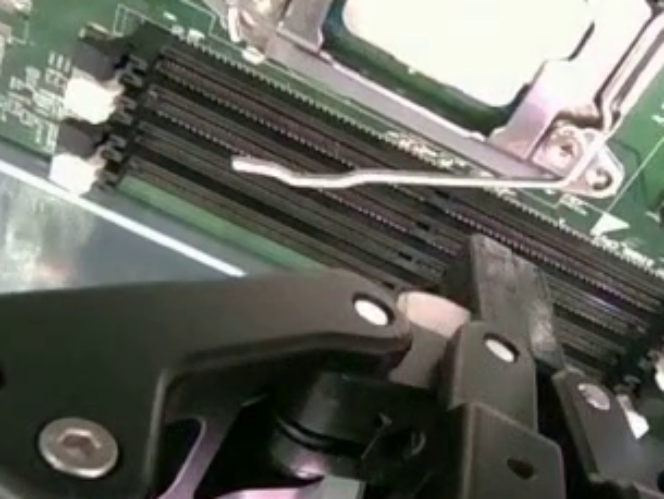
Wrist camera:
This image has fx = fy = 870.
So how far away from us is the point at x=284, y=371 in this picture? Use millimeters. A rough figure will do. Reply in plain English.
It's roughly 100 mm from the lens.
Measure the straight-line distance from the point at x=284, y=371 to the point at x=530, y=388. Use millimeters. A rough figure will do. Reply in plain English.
I'd say 33 mm.
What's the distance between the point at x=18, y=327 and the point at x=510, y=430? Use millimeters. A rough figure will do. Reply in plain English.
approx 51 mm
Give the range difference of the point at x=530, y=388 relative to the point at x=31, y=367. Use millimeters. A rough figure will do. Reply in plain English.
Estimated 32 mm.
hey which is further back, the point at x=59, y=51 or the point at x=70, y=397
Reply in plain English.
My answer is the point at x=59, y=51.
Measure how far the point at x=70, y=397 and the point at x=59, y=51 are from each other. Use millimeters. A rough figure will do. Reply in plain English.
The distance is about 145 mm.
